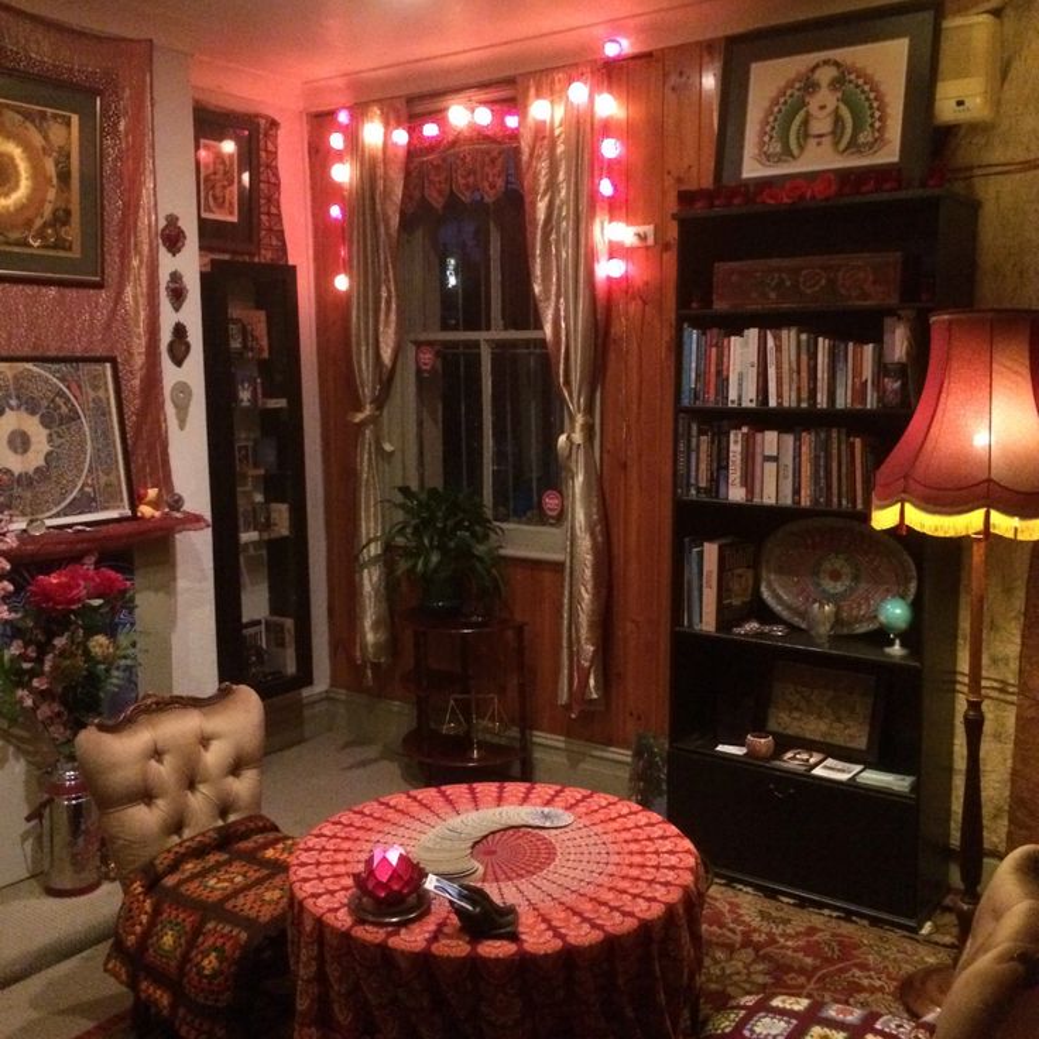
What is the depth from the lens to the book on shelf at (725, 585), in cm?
354.9
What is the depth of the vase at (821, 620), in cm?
340.0
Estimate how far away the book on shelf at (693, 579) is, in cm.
357.4
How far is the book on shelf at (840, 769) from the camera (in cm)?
336.1
